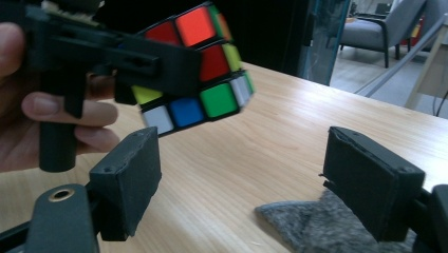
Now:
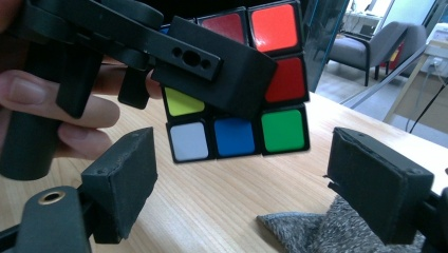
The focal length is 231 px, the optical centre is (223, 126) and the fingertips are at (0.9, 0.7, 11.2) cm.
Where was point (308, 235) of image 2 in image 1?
[303, 222]
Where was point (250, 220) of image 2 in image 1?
[249, 212]
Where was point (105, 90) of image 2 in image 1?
[101, 95]
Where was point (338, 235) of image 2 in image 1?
[327, 218]
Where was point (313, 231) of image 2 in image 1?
[308, 217]
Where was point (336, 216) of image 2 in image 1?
[327, 201]
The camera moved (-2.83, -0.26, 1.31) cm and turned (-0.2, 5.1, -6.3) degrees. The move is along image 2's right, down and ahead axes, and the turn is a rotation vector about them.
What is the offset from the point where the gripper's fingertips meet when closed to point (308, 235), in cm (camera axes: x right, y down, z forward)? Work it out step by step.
In image 1: (303, 222)
Lens distortion: small
With the camera's turn undone = (303, 222) rotated by (0.2, -5.1, 6.3) degrees = (270, 226)
Parallax in x = 270 - 308 = -38 px
Pixels from centre = 270 - 223 = 47 px
Depth = (focal length * move right - pixels from centre * move ahead) / parallax = (231 * (-2.83) - 47 * 1.31) / (-38) = (-653.73 - 61.57) / (-38) = -715.3 / (-38) = 18.8 cm
Right of the camera: about 7.0 cm
Down from the camera: about 9.0 cm
Offset = (right, down, depth) - fingertips = (7.0, 9.0, 18.8) - (0.9, 0.7, 11.2) = (6.1, 8.3, 7.6) cm
Between the fingers? no
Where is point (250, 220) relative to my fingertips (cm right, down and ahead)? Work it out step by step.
In image 1: (249, 212)
Lens distortion: small
With the camera's turn undone = (249, 212) rotated by (0.2, -5.1, 6.3) degrees = (219, 212)
Parallax in x = 219 - 250 = -31 px
Pixels from centre = 219 - 223 = -4 px
Depth = (focal length * move right - pixels from centre * move ahead) / parallax = (231 * (-2.83) - (-4) * 1.31) / (-31) = (-653.73 - (-5.24)) / (-31) = -648.49 / (-31) = 20.9 cm
Right of the camera = (x - centre x) * depth / focal length = (250 - 223) * 20.9 / 231 = 2.4 cm
Down from the camera = (y - centre y) * depth / focal length = (220 - 126) * 20.9 / 231 = 8.5 cm
Offset = (right, down, depth) - fingertips = (2.4, 8.5, 20.9) - (0.9, 0.7, 11.2) = (1.5, 7.8, 9.7) cm
Between the fingers? no
